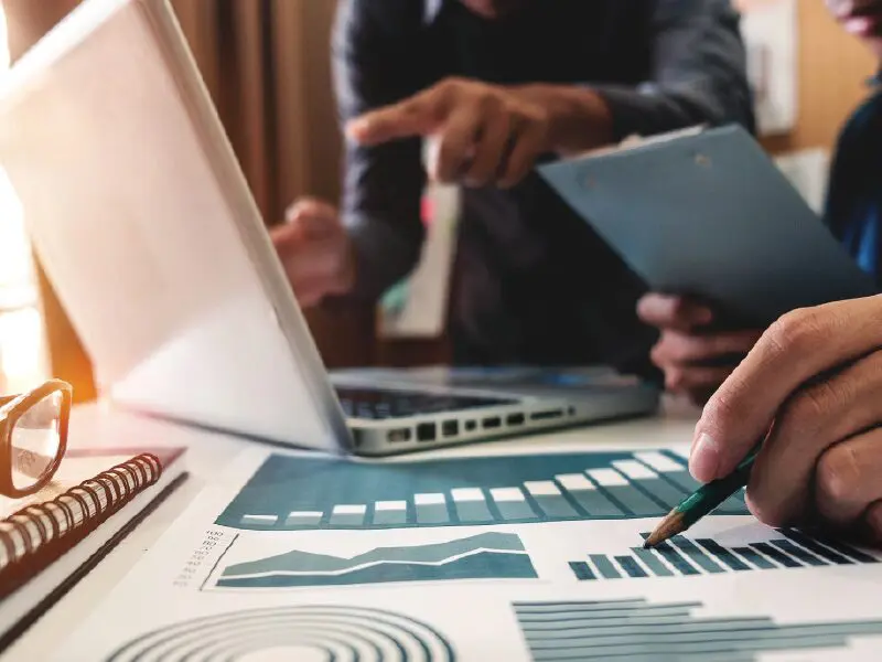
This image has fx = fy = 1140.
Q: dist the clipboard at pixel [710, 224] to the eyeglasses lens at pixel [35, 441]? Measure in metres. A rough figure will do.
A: About 0.40 m
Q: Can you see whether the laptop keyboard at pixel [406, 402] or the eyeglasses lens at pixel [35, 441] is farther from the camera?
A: The laptop keyboard
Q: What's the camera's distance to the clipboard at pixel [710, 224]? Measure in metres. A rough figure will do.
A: About 0.68 m
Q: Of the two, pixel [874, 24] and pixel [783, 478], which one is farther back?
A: Pixel [874, 24]
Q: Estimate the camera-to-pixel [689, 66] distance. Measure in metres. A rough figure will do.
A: About 0.95 m
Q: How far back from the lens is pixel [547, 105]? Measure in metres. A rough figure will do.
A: About 0.81 m
